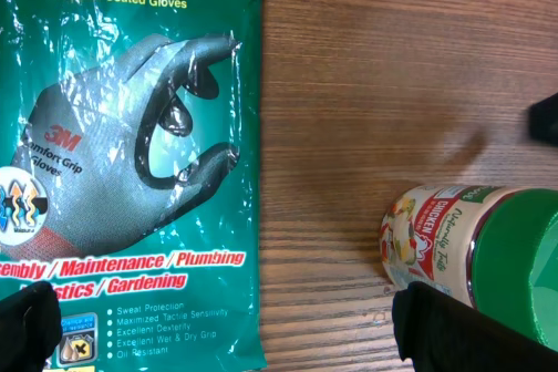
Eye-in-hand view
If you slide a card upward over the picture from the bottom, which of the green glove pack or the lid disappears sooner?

the lid

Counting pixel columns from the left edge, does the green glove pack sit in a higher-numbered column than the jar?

no

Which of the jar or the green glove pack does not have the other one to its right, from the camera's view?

the jar

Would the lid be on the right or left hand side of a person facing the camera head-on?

left

